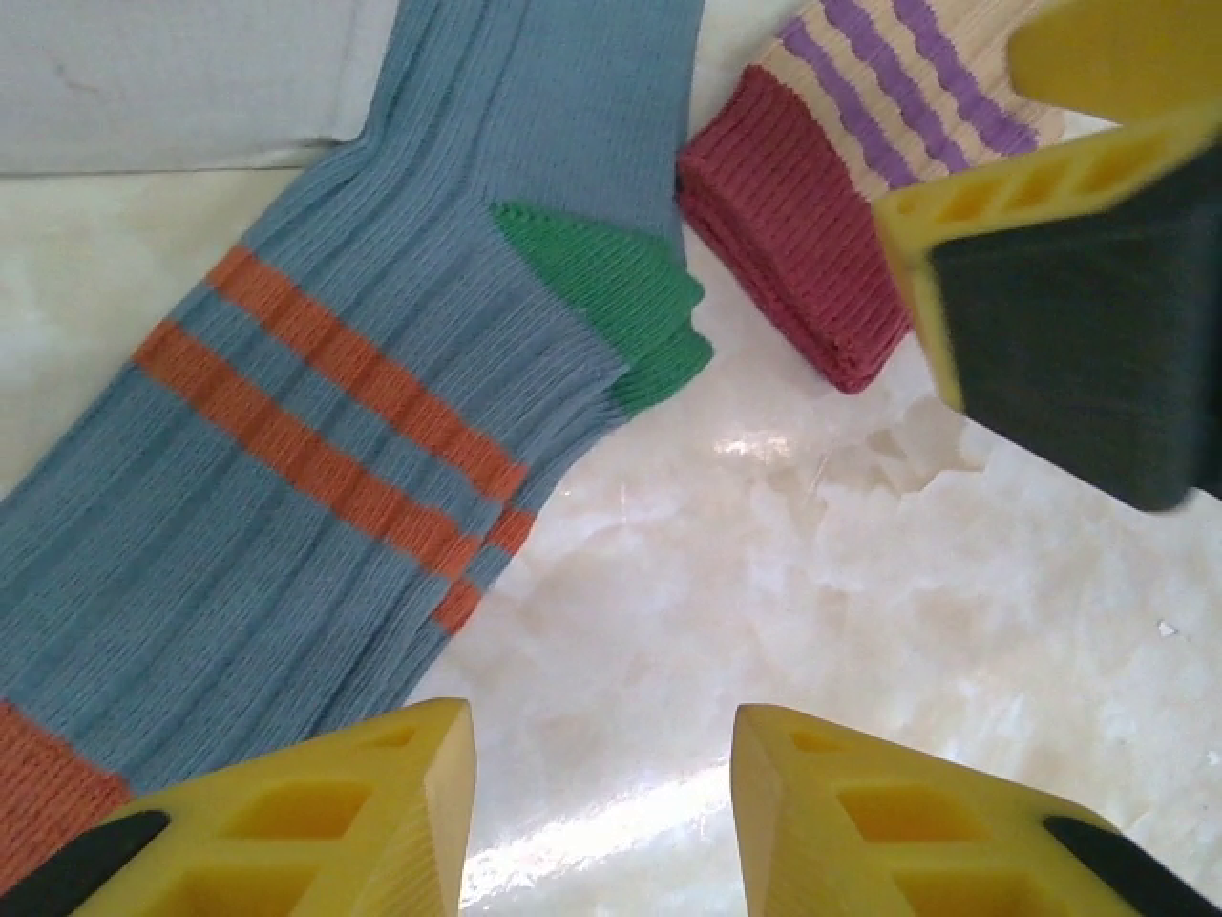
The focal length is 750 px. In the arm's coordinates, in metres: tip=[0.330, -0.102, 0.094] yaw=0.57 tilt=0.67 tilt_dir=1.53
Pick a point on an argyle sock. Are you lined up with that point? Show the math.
Argyle sock: pixel (413, 339)
Going straight down, the gripper lands at: (456, 644)
Error right in the image ≈ -0.013 m
Error up in the image ≈ 0.064 m
Image right, in the arm's axes = (cos(yaw), sin(yaw)) = (cos(0.57), sin(0.57)) = (0.842, 0.540)
Image up, in the arm's axes = (-sin(yaw), cos(yaw)) = (-0.540, 0.842)
Move = error right · image right + error up · image up = -0.013 · (0.842, 0.540) + 0.064 · (-0.540, 0.842) = (-0.046, 0.047) m
New position = tip + move = (0.330, -0.102) + (-0.046, 0.047) = (0.284, -0.055) m
Length of the move = √((-0.046)² + 0.047²) = 0.066 m
Lined up (within 0.02 m)? 0.066 ≥ 0.02, so no
